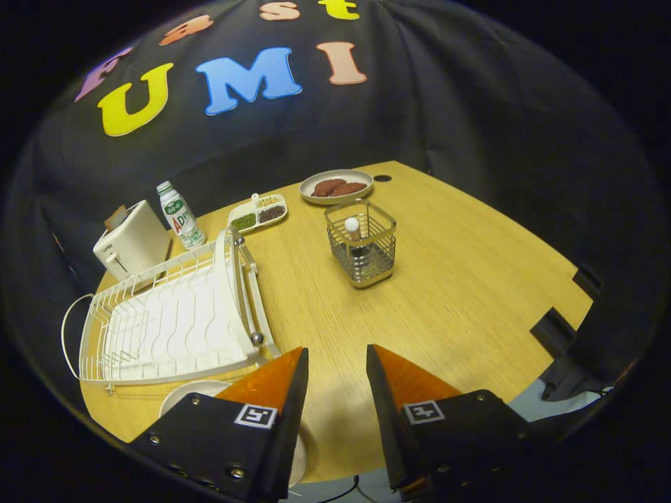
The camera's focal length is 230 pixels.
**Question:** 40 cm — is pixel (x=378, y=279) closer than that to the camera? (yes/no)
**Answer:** Yes.

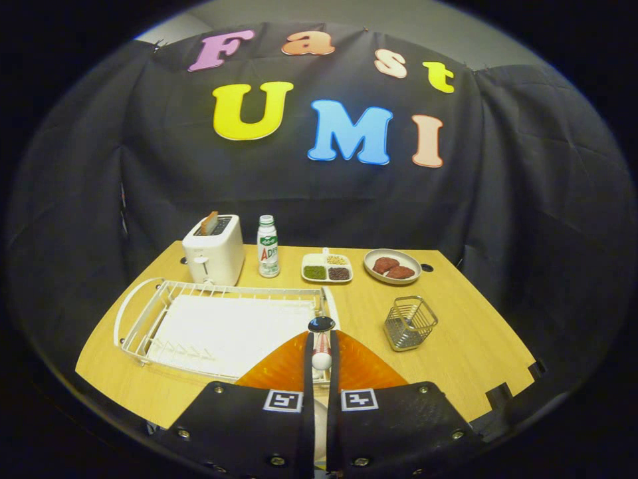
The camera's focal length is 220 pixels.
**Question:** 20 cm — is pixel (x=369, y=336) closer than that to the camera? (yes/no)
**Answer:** No.

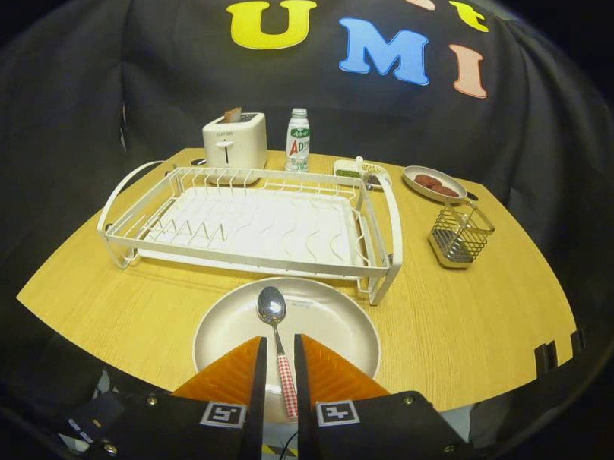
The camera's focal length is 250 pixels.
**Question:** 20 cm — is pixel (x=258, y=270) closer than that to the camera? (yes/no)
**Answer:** No.

